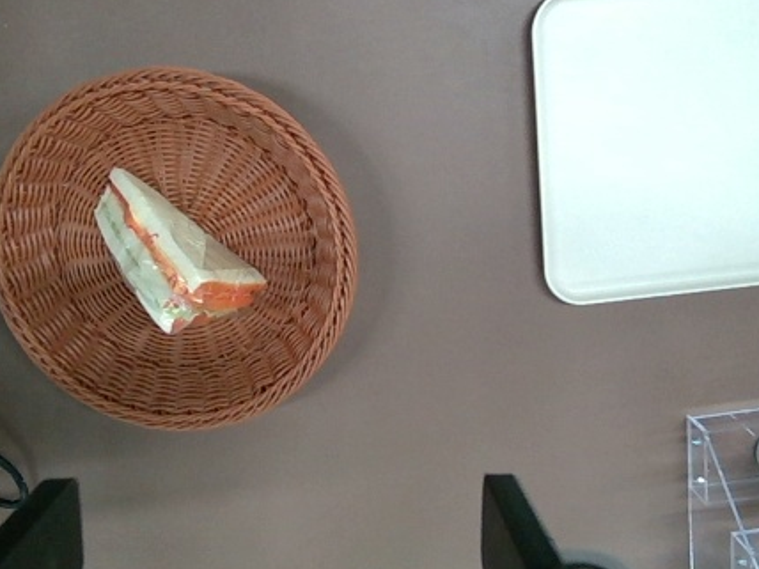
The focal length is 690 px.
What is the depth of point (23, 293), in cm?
55.7
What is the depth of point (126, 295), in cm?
58.7
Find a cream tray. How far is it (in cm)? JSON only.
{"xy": [740, 123], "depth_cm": 58.0}
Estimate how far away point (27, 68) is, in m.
0.56
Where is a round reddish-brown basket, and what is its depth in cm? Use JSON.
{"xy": [39, 335], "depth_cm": 56.0}
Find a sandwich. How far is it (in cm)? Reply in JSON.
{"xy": [172, 256], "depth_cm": 48.5}
